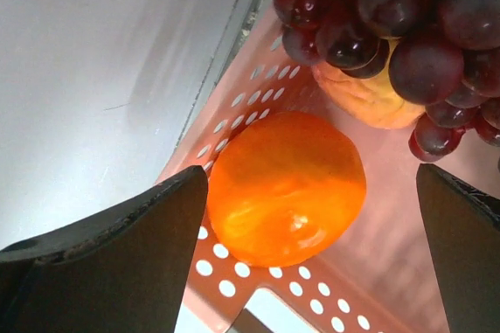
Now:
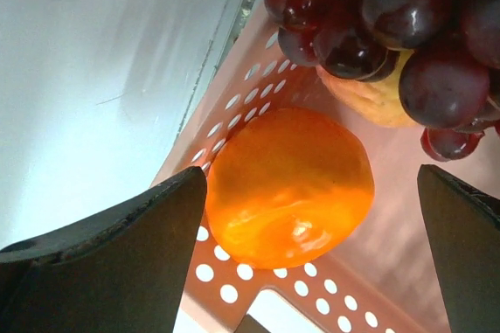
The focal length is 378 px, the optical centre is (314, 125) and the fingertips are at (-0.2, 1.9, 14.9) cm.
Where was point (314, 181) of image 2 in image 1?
[312, 171]
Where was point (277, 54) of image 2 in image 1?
[280, 57]
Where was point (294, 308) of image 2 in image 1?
[289, 307]
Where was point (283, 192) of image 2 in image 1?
[283, 182]
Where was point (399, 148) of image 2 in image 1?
[389, 152]
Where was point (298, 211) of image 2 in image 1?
[296, 202]
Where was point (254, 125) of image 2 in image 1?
[256, 124]
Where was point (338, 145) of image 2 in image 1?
[334, 141]
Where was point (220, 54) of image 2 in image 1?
[220, 71]
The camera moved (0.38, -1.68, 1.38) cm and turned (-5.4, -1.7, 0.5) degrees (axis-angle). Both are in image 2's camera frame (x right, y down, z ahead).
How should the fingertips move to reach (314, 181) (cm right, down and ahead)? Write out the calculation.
Same point in image 1: (312, 171)
Lens distortion: small
Corrected for the turn = (312, 171) rotated by (5.4, 1.7, -0.5) degrees = (323, 135)
Shift in y = 135 - 181 = -46 px
Pixels from centre = 135 - 125 = 10 px
Depth = (focal length * move down - pixels from centre * move ahead) / shift = (378 * (-1.68) - 10 * 1.38) / (-46) = (-635.04 - 13.8) / (-46) = -648.84 / (-46) = 14.1 cm
Right of the camera = (x - centre x) * depth / focal length = (314 - 314) * 14.1 / 378 = 0.0 cm
Down from the camera = (y - centre y) * depth / focal length = (181 - 125) * 14.1 / 378 = 2.1 cm
From the fingertips = (right, down, depth) - fingertips = (0.0, 2.1, 14.1) - (-0.2, 1.9, 14.9) = (0.2, 0.2, -0.8) cm
Between the fingers? yes
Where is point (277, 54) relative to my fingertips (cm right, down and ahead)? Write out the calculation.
Same point in image 1: (280, 57)
Lens distortion: small
Corrected for the turn = (280, 57) rotated by (5.4, 1.7, -0.5) degrees = (290, 20)
Shift in y = 20 - 54 = -34 px
Pixels from centre = 20 - 125 = -105 px
Depth = (focal length * move down - pixels from centre * move ahead) / shift = (378 * (-1.68) - (-105) * 1.38) / (-34) = (-635.04 - (-144.9)) / (-34) = -490.14 / (-34) = 14.4 cm
Right of the camera = (x - centre x) * depth / focal length = (277 - 314) * 14.4 / 378 = -1.4 cm
Down from the camera = (y - centre y) * depth / focal length = (54 - 125) * 14.4 / 378 = -2.7 cm
From the fingertips = (right, down, depth) - fingertips = (-1.4, -2.7, 14.4) - (-0.2, 1.9, 14.9) = (-1.2, -4.6, -0.5) cm
Between the fingers? no
